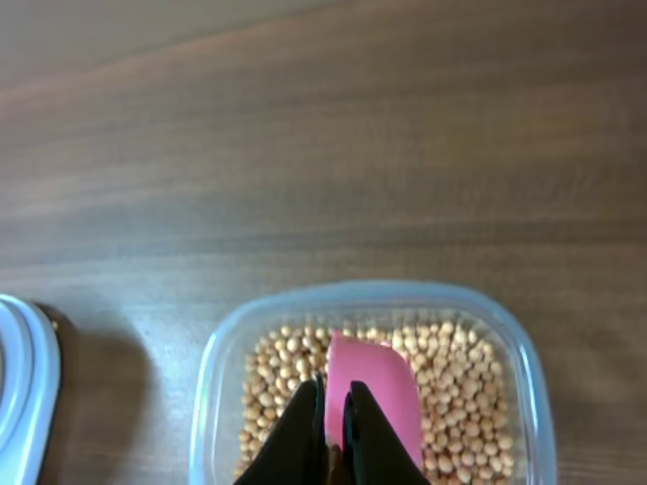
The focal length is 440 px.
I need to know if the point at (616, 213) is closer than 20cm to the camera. no
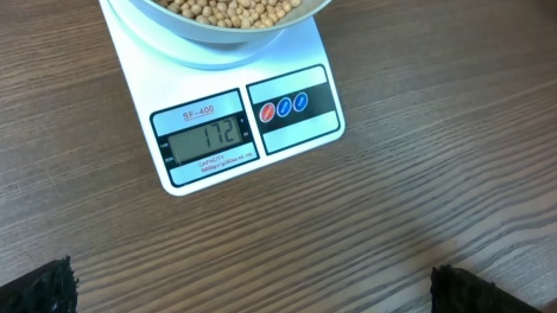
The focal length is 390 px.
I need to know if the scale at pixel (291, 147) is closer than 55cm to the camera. yes
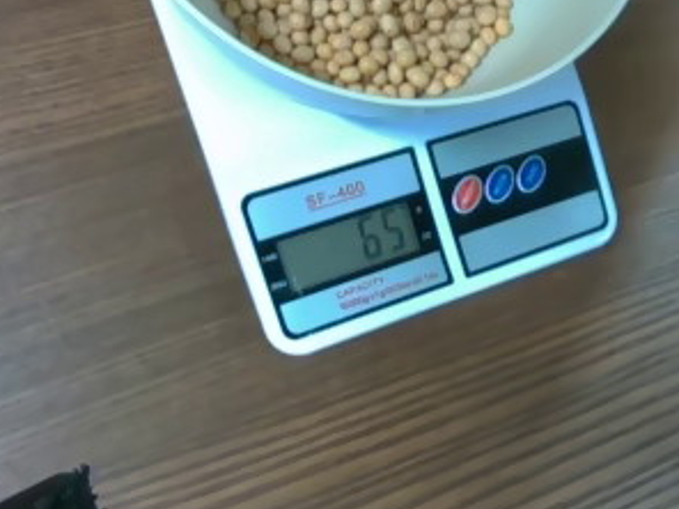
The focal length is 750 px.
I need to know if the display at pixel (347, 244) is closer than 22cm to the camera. no
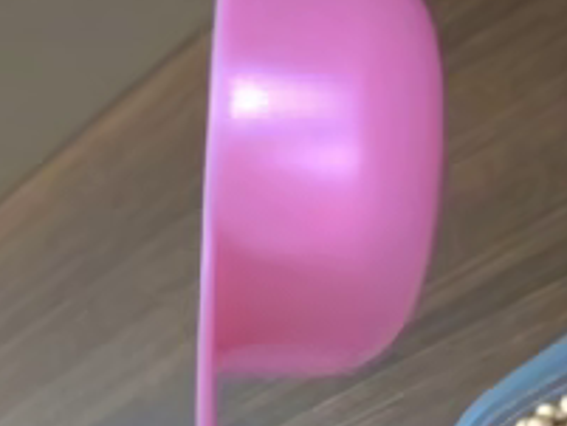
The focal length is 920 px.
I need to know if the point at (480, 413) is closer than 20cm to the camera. no
